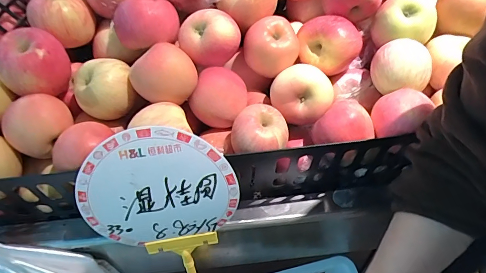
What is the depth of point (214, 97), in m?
0.414
